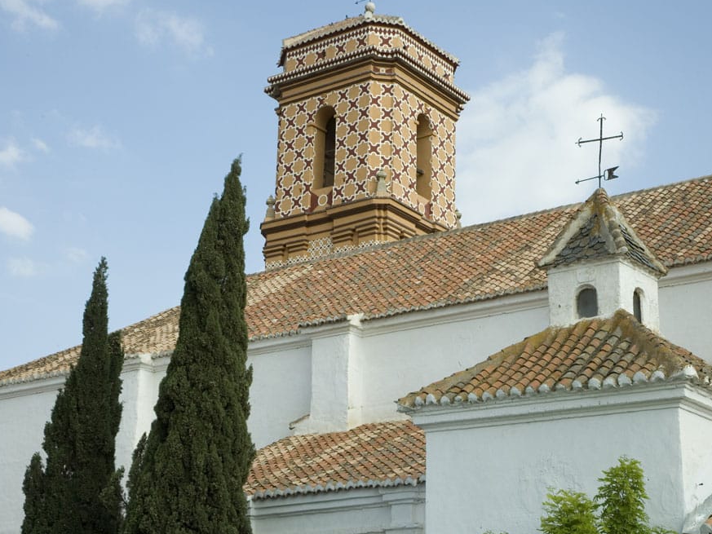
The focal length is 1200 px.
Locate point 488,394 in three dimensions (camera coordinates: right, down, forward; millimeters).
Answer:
(1179, 1135, 10666)

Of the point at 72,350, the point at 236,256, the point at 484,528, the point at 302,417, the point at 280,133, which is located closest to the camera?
the point at 484,528

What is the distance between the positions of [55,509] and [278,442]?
349cm

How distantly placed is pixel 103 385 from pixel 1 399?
602 cm

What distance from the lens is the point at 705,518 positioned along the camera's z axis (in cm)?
974

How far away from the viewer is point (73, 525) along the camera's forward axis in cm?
1306

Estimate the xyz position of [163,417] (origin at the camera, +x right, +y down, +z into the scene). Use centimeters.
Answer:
(-193, 150, 1204)

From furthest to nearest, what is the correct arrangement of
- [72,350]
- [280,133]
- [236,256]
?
[280,133] → [72,350] → [236,256]

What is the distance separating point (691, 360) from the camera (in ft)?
35.3

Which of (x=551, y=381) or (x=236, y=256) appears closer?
(x=551, y=381)

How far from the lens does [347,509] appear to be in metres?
13.0

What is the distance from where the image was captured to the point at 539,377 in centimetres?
1064

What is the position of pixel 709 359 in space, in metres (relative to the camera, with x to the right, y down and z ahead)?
(4.08, 1.07, 13.87)

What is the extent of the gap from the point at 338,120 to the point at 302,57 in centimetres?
175

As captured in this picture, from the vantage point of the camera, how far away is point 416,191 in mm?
22920

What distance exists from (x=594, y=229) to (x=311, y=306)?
6.31 meters

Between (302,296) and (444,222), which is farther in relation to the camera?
(444,222)

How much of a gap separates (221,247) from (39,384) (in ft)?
22.7

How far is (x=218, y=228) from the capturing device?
12.9 m

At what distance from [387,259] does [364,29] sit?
6403 mm

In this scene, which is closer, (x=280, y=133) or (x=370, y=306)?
(x=370, y=306)

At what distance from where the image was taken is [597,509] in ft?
31.5

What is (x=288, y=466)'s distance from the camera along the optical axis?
14.2 metres
